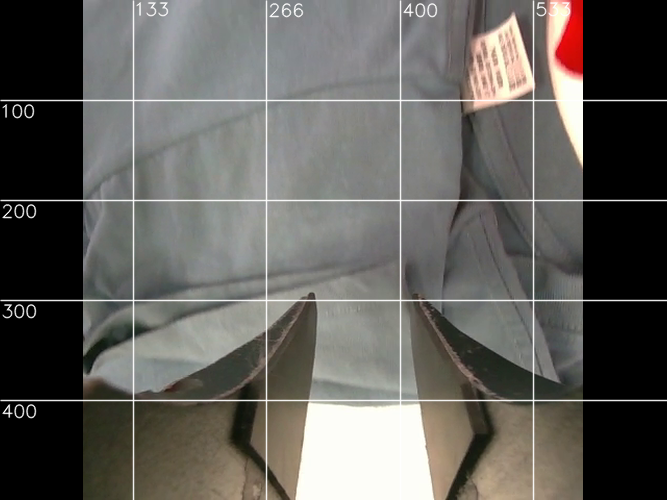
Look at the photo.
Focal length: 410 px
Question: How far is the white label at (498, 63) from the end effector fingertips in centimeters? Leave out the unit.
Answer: 10.7

